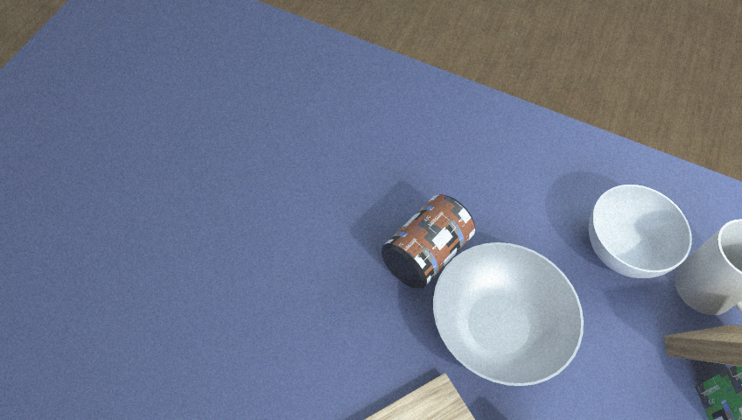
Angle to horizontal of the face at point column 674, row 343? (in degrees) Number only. 90
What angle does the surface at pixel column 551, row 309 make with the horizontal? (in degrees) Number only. 44
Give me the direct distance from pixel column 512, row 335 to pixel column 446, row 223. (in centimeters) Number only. 16.5
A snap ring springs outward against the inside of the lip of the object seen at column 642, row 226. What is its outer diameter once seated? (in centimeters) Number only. 12.6
